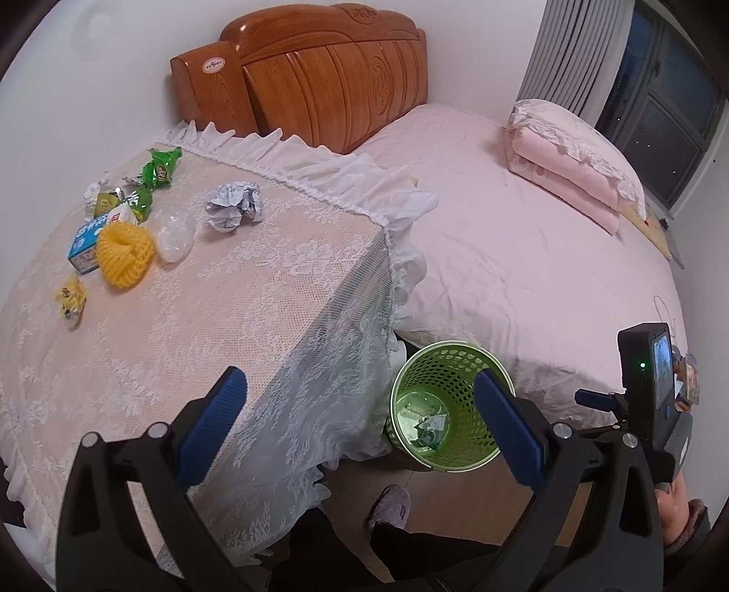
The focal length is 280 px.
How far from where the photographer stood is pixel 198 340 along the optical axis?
0.219 m

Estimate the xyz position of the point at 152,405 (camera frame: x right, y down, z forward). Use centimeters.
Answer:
(-17.9, 9.4, 18.2)

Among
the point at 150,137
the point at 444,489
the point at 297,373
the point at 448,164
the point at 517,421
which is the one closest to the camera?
the point at 517,421

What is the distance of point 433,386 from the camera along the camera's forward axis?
0.733m

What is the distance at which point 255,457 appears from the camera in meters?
0.224

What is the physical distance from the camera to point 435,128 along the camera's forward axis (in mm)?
1167

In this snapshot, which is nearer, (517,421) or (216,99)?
(517,421)

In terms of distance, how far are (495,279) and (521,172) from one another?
687 mm

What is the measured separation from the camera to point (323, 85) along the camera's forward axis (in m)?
0.644

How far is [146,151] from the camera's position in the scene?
0.421m

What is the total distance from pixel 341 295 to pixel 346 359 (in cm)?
12.7

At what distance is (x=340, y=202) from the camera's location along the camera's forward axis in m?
0.314

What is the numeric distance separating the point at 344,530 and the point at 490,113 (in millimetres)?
2217

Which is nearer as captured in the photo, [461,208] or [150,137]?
[150,137]

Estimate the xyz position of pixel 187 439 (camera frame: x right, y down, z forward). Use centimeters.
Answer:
(-5.1, 4.2, 6.4)

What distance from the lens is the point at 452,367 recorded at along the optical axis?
625 millimetres

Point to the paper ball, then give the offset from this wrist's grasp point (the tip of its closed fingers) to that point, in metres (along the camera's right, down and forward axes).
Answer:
(236, 207), offset (-0.128, -0.127, 0.131)

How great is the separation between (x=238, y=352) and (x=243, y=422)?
59 millimetres
